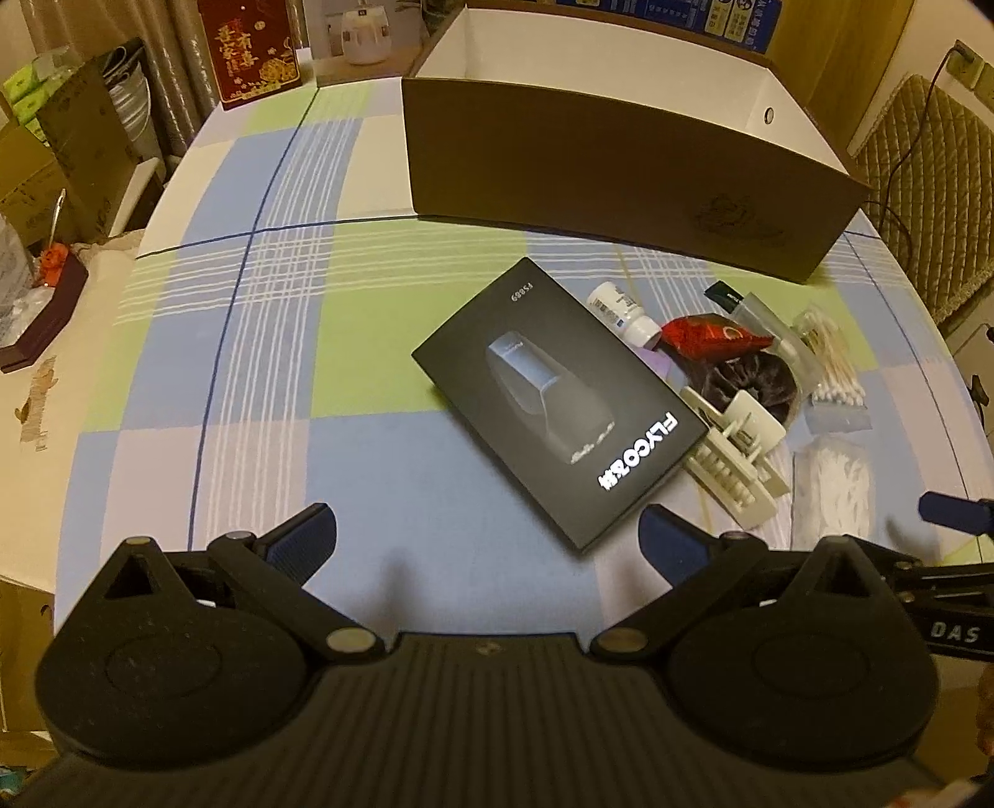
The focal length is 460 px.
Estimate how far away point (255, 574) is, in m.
0.075
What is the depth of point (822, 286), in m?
0.333
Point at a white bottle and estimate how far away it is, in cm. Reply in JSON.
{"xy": [612, 307], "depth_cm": 27.2}
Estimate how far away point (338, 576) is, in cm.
21.4
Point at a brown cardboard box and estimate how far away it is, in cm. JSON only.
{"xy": [567, 119], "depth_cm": 24.8}
